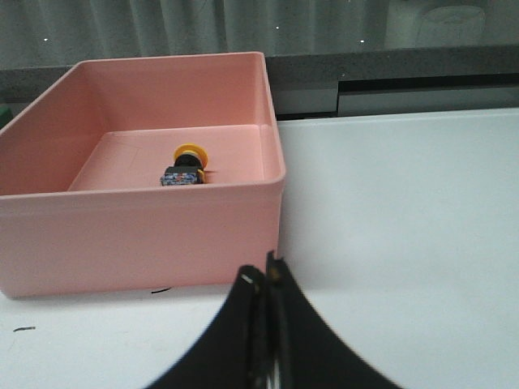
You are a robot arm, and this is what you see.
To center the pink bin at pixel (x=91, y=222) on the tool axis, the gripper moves 0.118 m left and 0.050 m down.
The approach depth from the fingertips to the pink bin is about 0.150 m.
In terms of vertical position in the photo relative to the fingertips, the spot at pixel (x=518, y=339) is further down.
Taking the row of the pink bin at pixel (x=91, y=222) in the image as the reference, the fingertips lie below it.
